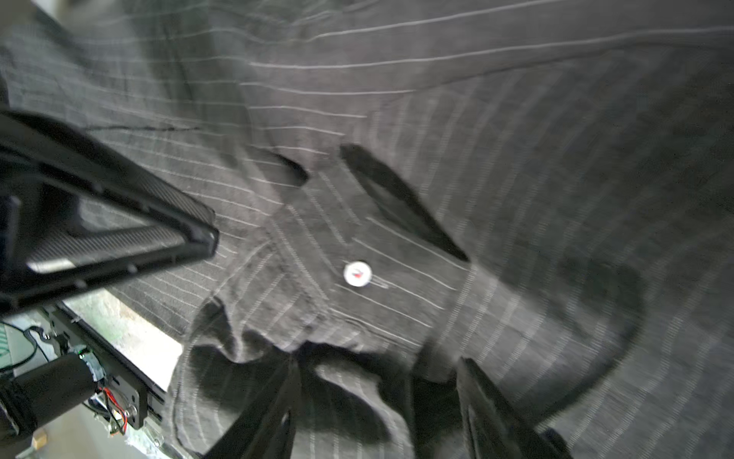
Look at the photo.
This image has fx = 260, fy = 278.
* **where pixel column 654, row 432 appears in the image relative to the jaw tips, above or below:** below
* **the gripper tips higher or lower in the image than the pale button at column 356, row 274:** lower
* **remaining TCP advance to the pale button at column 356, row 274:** 0.046 m
